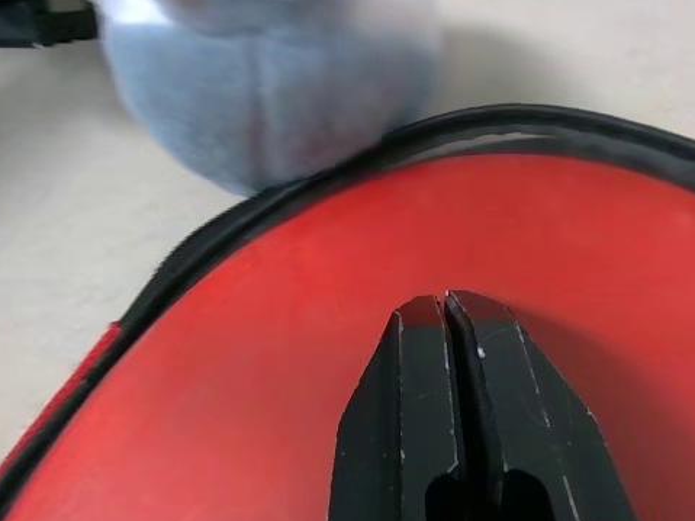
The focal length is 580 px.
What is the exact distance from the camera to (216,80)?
0.104m

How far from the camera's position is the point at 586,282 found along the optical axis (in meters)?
0.102

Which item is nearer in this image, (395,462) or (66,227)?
(395,462)

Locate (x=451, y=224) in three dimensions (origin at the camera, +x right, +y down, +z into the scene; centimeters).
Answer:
(2.1, -0.7, 11.2)

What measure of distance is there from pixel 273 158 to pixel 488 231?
0.045 metres

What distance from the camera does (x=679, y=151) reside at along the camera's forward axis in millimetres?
114

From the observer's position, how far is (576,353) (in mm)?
94

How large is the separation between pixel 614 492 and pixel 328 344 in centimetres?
5.7

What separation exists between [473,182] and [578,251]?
0.025 m

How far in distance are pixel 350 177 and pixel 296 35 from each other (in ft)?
0.113

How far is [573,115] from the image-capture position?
12.3cm

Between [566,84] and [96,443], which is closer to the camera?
[96,443]

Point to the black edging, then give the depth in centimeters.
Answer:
(499, 126), 12.6 centimeters

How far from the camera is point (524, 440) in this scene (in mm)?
63

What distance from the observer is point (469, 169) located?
11.7cm

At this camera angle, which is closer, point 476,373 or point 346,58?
point 476,373

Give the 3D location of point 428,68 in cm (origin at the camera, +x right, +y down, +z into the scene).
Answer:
(1.8, -4.2, 12.4)

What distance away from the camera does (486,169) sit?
0.383 feet
